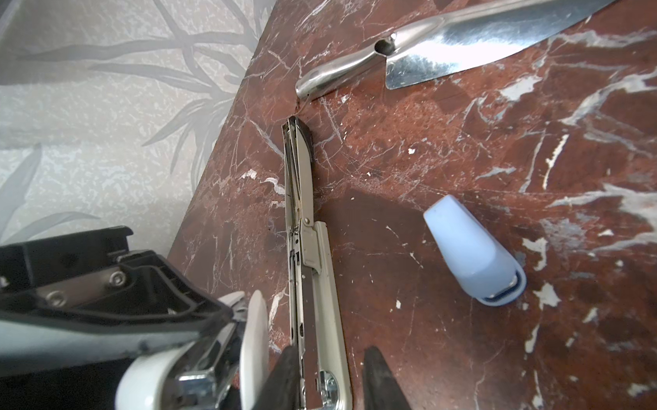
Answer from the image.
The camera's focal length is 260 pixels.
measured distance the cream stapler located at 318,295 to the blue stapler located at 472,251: 134 millimetres
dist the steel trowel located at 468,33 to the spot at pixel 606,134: 113 millimetres
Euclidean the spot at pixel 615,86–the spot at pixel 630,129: 26 millimetres
